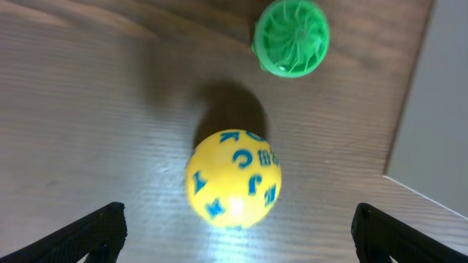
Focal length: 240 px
<question>what is distance of the ball at (x=234, y=188) to the camera
No need to be exact.</question>
<answer>about 5 inches</answer>
<question>Width of the ball at (x=234, y=188) greater than 1 inch? (yes/no)</question>
<answer>yes</answer>
<question>Checking: how far is the green toy at (x=290, y=36) from my camera right now? No need to be exact.</question>
<answer>about 6 inches</answer>
